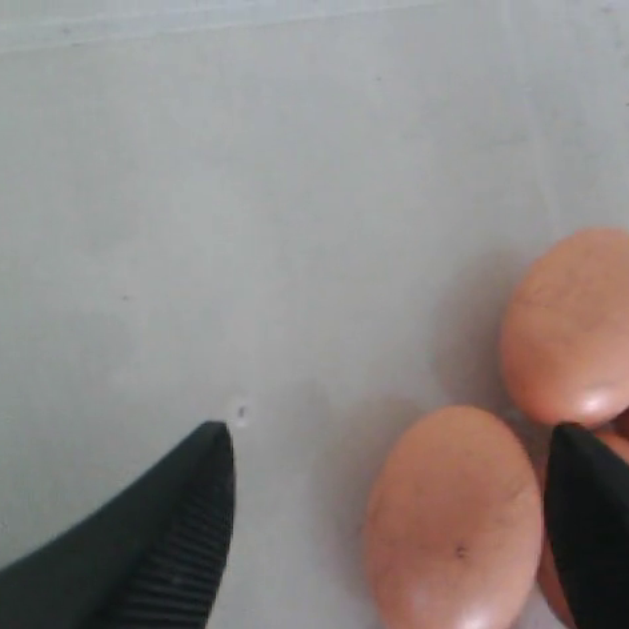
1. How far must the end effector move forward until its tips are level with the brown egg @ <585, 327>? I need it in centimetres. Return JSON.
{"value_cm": 4.9}
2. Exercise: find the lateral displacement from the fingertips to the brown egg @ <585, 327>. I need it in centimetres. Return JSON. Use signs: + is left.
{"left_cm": -4.7}
